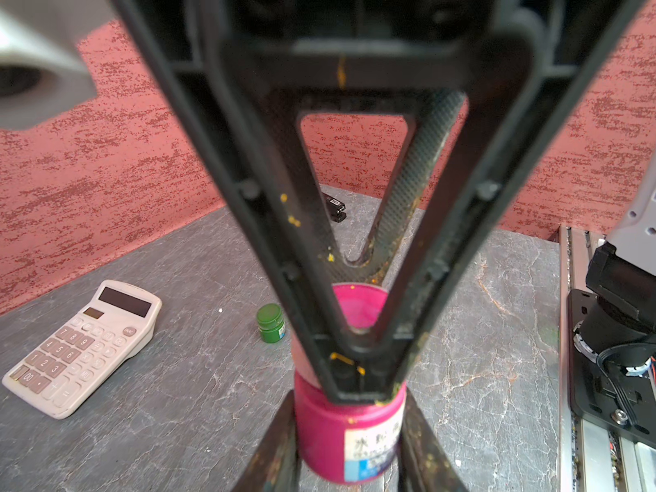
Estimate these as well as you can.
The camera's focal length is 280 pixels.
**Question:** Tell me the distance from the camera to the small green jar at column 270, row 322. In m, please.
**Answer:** Around 0.357 m

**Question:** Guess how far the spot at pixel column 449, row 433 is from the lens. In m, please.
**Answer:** Around 0.272 m

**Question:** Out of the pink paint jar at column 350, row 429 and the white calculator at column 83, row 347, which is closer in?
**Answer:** The pink paint jar

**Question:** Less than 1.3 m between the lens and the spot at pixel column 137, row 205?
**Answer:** Yes

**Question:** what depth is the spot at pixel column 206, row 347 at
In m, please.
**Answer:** Around 0.377 m

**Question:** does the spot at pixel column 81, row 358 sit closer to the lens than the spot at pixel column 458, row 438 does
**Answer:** No

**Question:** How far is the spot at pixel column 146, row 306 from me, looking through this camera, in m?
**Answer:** Around 0.390 m

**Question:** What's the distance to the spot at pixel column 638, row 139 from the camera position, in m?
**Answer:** Around 0.426 m

